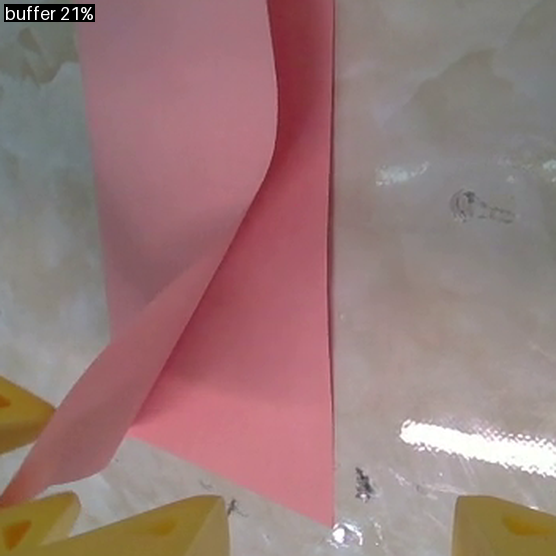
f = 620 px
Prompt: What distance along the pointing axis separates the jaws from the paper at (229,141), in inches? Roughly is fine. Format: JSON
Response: {"value_in": 4}

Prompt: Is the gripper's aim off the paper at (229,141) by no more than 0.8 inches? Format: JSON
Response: {"value": false}

